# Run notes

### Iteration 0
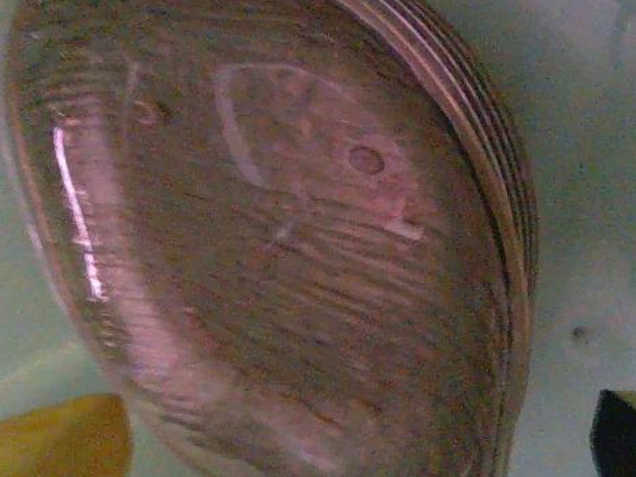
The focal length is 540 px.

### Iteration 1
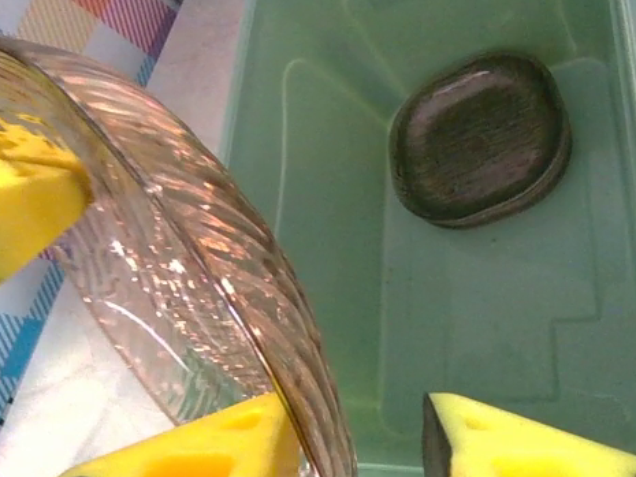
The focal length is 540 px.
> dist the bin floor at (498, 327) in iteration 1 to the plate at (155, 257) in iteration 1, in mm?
312 mm
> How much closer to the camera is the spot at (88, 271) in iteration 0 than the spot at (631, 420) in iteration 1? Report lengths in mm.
175 mm
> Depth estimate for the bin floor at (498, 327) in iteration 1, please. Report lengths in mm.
409 mm
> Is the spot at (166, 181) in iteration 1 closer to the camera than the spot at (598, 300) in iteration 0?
yes
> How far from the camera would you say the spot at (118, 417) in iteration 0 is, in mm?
94 mm
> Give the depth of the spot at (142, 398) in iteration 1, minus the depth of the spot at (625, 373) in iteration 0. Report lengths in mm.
485 mm
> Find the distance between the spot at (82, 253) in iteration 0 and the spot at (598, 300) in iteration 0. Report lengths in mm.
142 mm
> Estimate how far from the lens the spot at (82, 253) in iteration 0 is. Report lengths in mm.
166 mm
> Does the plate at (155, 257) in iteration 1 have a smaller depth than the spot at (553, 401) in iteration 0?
no
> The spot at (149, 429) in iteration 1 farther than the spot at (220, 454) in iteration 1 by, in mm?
511 mm
